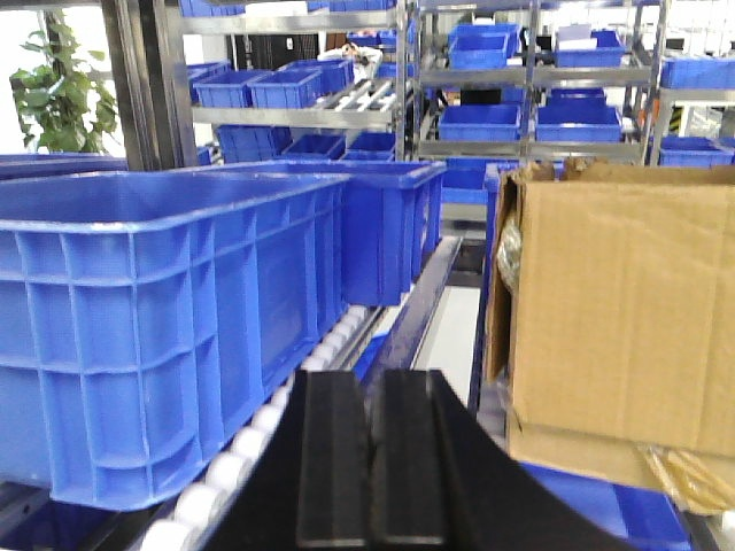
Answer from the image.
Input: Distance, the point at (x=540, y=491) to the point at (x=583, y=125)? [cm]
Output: 280.8 centimeters
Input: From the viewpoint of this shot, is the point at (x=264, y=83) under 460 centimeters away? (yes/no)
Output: yes
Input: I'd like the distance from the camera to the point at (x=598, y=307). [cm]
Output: 33.9 centimeters
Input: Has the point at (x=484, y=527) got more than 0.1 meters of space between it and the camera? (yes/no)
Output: no
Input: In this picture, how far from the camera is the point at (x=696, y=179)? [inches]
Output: 21.7 inches
